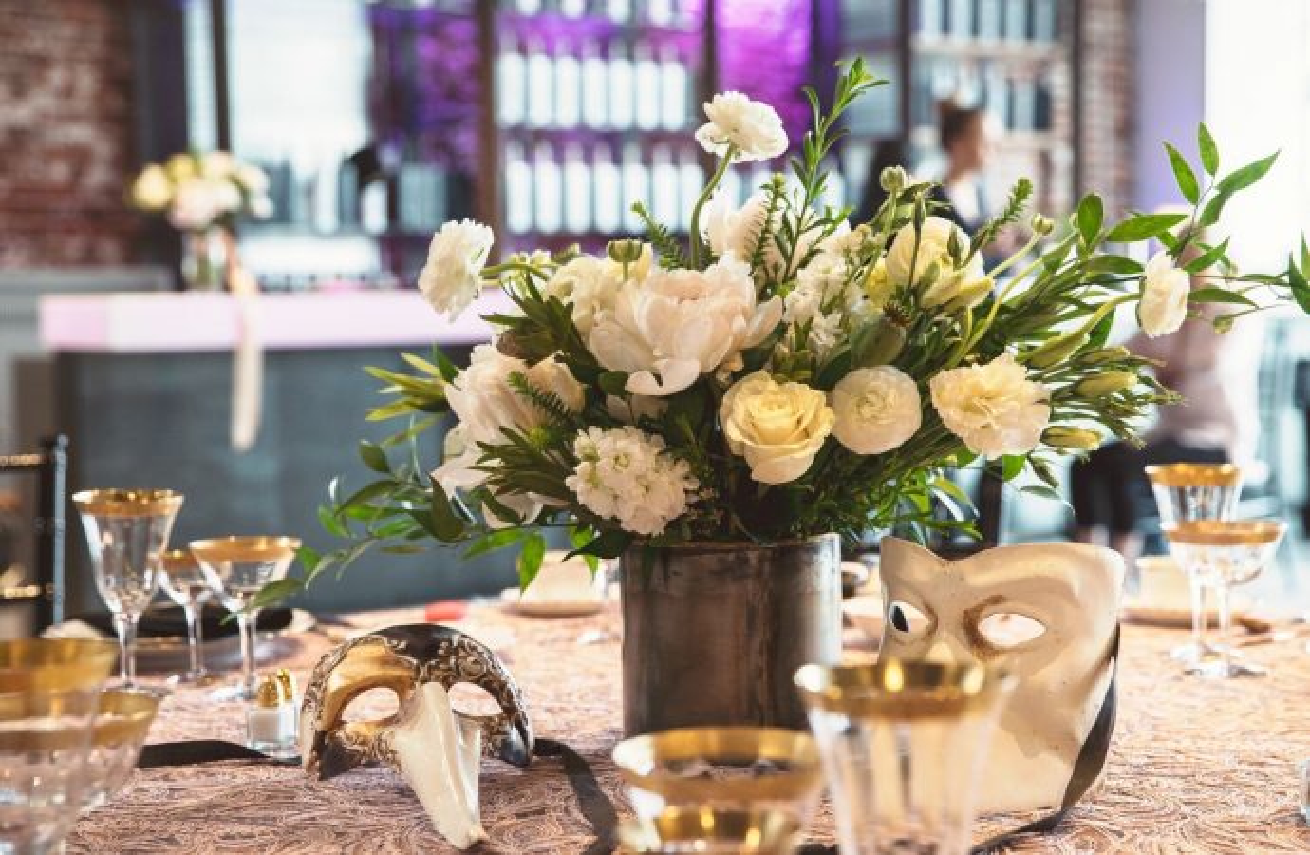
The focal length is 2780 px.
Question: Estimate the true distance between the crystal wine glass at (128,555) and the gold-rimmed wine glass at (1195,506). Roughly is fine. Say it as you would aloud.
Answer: Three feet.

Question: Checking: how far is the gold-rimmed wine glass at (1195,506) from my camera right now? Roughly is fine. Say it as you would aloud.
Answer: Eight feet.

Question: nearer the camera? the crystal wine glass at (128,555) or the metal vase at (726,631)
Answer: The metal vase.

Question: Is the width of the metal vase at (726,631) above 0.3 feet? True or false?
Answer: True.

